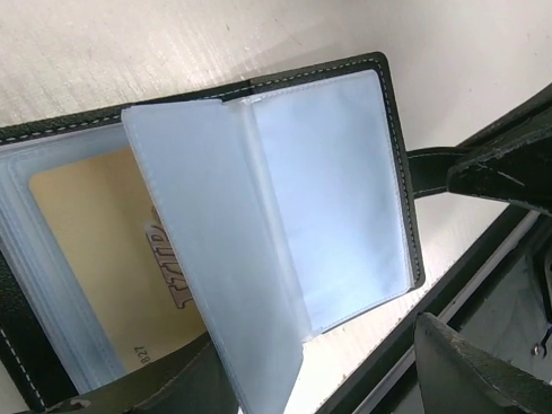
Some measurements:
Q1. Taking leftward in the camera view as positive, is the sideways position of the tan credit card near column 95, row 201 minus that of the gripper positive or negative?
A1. positive

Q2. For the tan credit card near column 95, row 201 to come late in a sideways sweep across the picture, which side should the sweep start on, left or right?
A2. right

